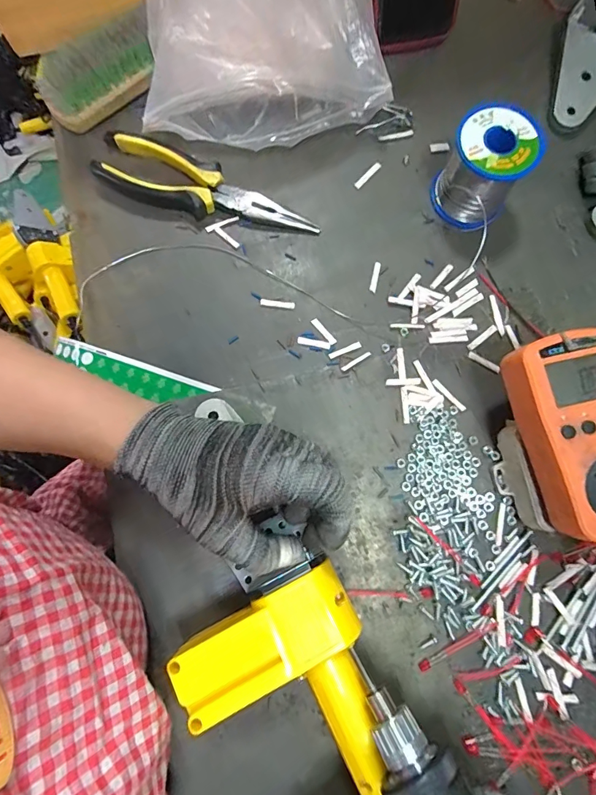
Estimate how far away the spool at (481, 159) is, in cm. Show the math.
Edges: (527, 112), (440, 218)
Real size across the view ≈ 11.4 cm
Apparent size = √((527 - 440)² + (218 - 112)²) = 137 px
Focal length ≈ 410 px
Distance = focal length · real size / apparent size = 410 · 11.4 / 137 = 34.1 cm
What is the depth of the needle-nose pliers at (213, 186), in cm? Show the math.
Edges: (106, 143), (319, 228)
Real size across the view ≈ 19.6 cm
Apparent size = √((319 - 106)² + (228 - 143)²) = 229 px
Distance = focal length · real size / apparent size = 410 · 19.6 / 229 = 35.1 cm
